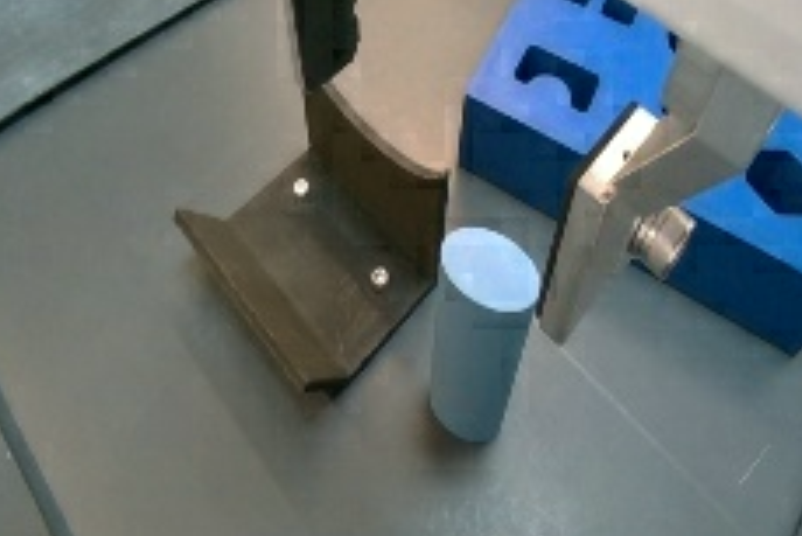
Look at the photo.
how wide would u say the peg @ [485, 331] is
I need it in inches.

1.6

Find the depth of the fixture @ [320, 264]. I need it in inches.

13.3

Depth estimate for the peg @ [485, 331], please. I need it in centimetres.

22.7

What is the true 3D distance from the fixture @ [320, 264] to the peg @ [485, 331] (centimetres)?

14.3

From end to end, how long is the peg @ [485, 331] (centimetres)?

10.0

